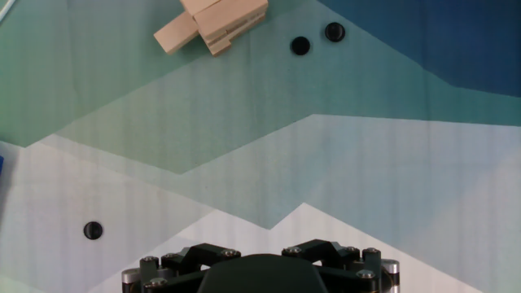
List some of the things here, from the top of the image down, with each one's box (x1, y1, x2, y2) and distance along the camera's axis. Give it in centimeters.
1. wooden block: [154, 11, 199, 55]; 41.3 cm
2. wooden block: [228, 13, 265, 42]; 42.8 cm
3. black round cap: [325, 22, 346, 42]; 44.0 cm
4. black round cap: [291, 37, 311, 55]; 44.2 cm
5. wooden block: [208, 39, 231, 57]; 42.8 cm
6. black round cap: [84, 221, 103, 240]; 44.8 cm

